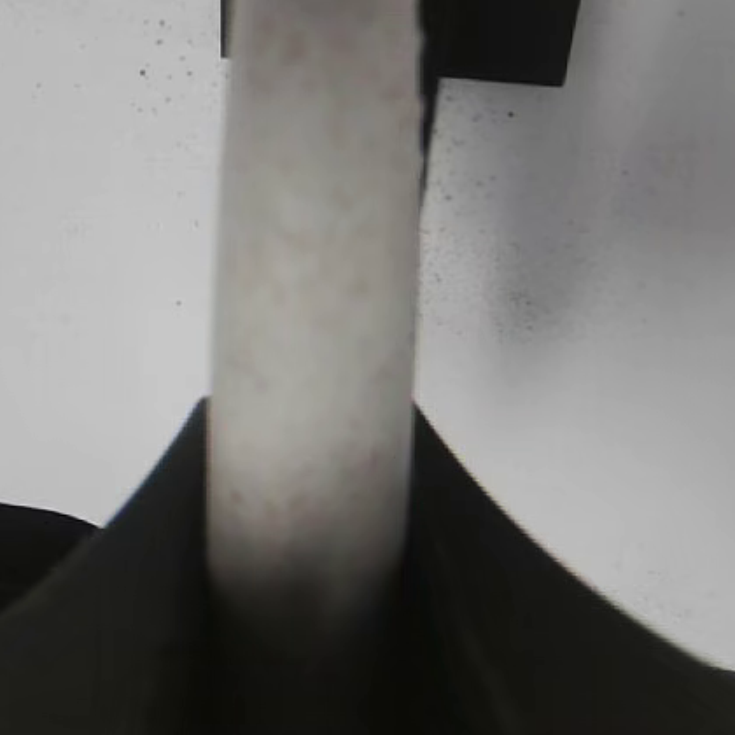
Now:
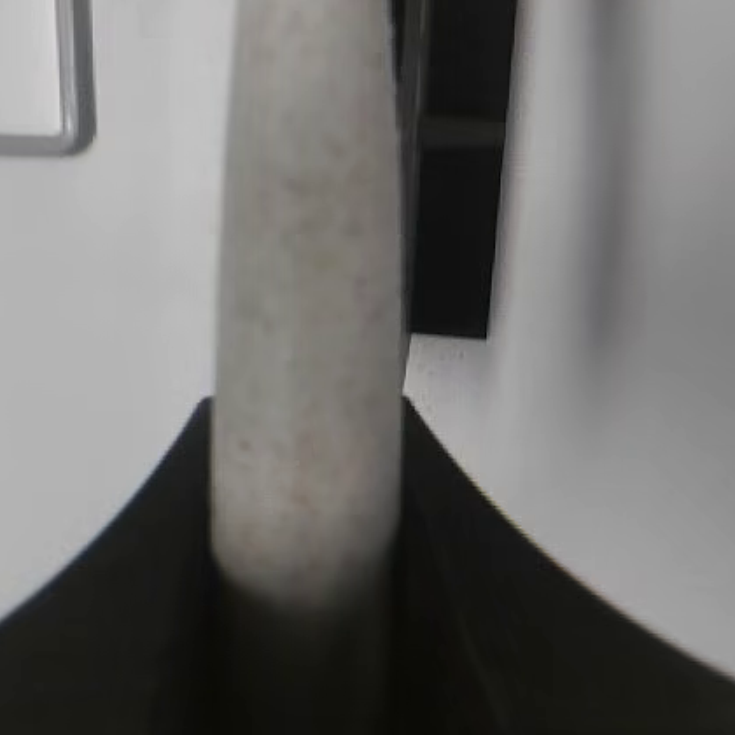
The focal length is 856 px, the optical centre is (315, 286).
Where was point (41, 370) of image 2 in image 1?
out of view
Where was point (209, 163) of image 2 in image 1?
out of view
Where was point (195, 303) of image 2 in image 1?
[43, 15]
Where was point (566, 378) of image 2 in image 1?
[682, 147]
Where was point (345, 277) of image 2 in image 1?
moved
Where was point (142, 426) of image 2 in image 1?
out of view
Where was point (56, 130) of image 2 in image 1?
out of view
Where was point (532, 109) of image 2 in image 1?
out of view
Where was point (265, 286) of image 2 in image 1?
moved
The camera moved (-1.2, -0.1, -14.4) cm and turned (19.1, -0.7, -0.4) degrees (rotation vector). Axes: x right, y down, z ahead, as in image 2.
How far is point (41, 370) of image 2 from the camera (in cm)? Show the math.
Match in image 1: out of view, so can't triangulate
Depth by eye ≈ 38.0 cm
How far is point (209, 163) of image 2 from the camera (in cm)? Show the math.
Match in image 1: out of view, so can't triangulate
Depth by eye ≈ 35.0 cm
